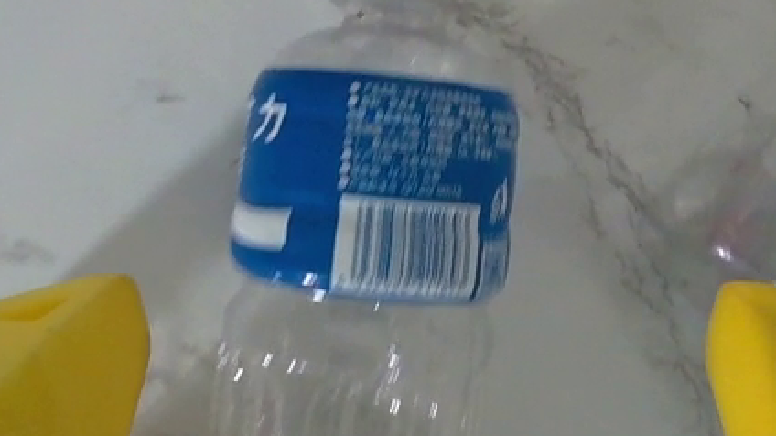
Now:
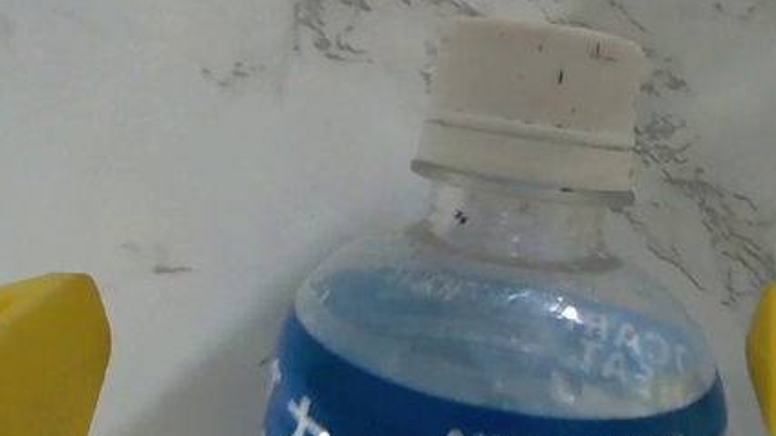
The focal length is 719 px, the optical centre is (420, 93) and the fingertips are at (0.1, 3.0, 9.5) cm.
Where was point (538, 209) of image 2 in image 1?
[404, 7]
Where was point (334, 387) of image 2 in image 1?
[288, 80]
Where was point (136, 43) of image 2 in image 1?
out of view
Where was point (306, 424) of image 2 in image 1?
[272, 109]
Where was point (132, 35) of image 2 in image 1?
out of view
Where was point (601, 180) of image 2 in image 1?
out of view
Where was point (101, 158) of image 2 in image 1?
[123, 24]
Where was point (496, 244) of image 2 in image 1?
[381, 22]
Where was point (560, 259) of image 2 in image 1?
[418, 29]
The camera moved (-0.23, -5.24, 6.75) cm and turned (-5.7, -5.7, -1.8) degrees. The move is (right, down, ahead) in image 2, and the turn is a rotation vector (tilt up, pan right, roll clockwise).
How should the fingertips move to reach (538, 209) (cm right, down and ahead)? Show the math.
In image 1: (404, 7)
Lens distortion: small
Without the rotation = (404, 7) rotated by (5.7, 5.7, 1.8) degrees = (480, -66)
Disparity in y = -66 − 209 = -275 px
Pixels from centre = -66 − 93 = -159 px
Depth = (focal length × move down − pixels from centre × move ahead) / disparity = (719 × (-5.24) − (-159) × 6.75) / (-275) = (-3767.56 − (-1073.25)) / (-275) = -2694.31 / (-275) = 9.8 cm
Right of the camera = (x − centre x) × depth / focal length = (538 − 420) × 9.8 / 719 = 1.6 cm
Down from the camera = (y − centre y) × depth / focal length = (209 − 93) × 9.8 / 719 = 1.6 cm
From the fingertips = (right, down, depth) − fingertips = (1.6, 1.6, 9.8) − (0.1, 3.0, 9.5) = (1.5, -1.4, 0.3) cm
Between the fingers? maybe
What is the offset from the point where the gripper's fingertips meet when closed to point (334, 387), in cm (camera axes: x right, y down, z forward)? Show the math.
In image 1: (288, 80)
Lens distortion: small
Without the rotation = (288, 80) rotated by (5.7, 5.7, 1.8) degrees = (362, 6)
Disparity in y = 6 − 387 = -381 px
Pixels from centre = 6 − 93 = -87 px
Depth = (focal length × move down − pixels from centre × move ahead) / disparity = (719 × (-5.24) − (-87) × 6.75) / (-381) = (-3767.56 − (-587.25)) / (-381) = -3180.31 / (-381) = 8.3 cm
Right of the camera = (x − centre x) × depth / focal length = (334 − 420) × 8.3 / 719 = -1.0 cm
Down from the camera = (y − centre y) × depth / focal length = (387 − 93) × 8.3 / 719 = 3.4 cm
From the fingertips = (right, down, depth) − fingertips = (-1.0, 3.4, 8.3) − (0.1, 3.0, 9.5) = (-1.1, 0.4, -1.2) cm
Between the fingers? yes
